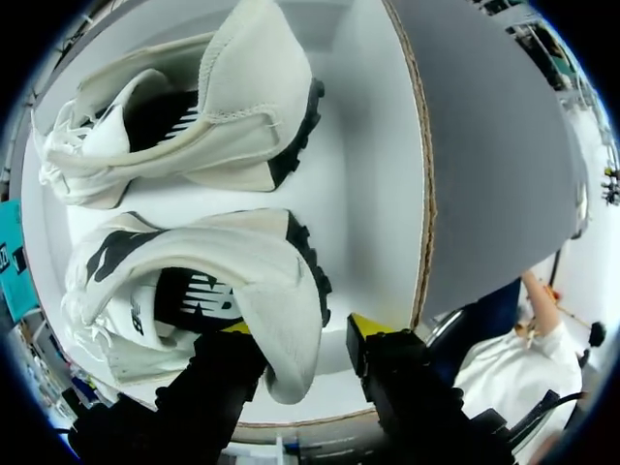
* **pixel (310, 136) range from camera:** 14.1 centimetres
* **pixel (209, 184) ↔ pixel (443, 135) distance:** 22.4 centimetres
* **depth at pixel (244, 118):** 6.8 centimetres
